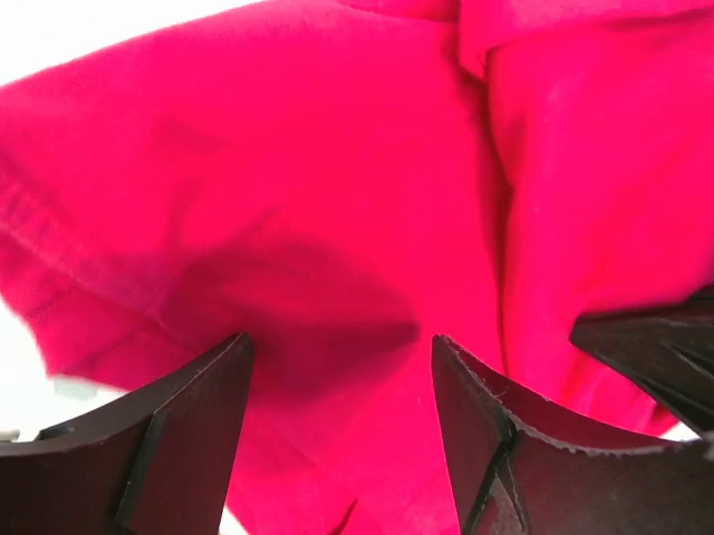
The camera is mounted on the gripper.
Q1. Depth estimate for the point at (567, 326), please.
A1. 18.6 centimetres

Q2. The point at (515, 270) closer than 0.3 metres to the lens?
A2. yes

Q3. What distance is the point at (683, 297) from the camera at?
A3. 16.9 centimetres

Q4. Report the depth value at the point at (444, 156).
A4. 14.7 centimetres

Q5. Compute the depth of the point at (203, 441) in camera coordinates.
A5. 10.2 centimetres

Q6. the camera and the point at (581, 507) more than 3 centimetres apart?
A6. yes

